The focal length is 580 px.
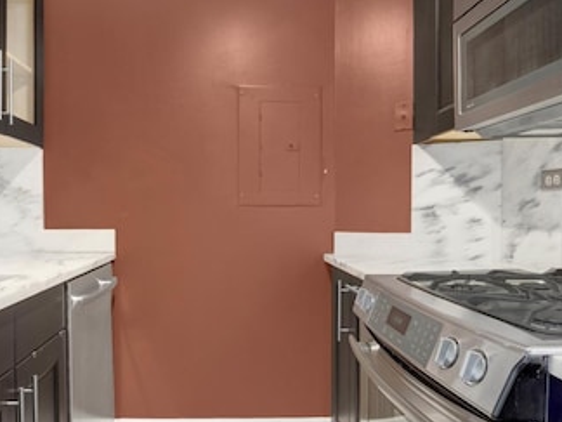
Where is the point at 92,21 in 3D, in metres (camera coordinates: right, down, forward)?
(-0.86, -0.86, 2.61)

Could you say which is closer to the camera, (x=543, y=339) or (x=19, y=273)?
(x=543, y=339)

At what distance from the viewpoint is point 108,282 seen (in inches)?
92.8

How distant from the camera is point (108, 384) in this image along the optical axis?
2.47 m

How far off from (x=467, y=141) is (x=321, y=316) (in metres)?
1.01

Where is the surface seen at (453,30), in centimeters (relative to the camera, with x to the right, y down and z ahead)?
(55, -58, 186)

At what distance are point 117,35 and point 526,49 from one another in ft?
6.13

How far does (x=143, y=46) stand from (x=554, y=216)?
1863mm

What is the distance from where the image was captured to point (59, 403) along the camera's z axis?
1.83 m

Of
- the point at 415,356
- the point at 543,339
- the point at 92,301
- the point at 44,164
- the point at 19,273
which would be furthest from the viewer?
the point at 44,164

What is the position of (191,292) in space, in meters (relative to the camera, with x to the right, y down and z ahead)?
(-0.41, 0.38, 2.64)

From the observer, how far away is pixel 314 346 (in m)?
2.68

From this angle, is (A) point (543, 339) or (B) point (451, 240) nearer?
(A) point (543, 339)

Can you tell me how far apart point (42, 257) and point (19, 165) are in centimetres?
48

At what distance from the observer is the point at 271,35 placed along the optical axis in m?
2.65

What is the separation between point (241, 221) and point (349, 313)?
718mm

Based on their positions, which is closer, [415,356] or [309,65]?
[415,356]

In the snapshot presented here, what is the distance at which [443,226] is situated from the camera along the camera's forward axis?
8.29 ft

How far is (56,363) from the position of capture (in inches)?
70.3

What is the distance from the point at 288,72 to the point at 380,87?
0.42 m

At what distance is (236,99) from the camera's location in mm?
2640

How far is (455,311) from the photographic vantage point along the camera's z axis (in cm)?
119

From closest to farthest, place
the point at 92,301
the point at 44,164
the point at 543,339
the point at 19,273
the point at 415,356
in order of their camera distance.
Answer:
the point at 543,339, the point at 415,356, the point at 19,273, the point at 92,301, the point at 44,164
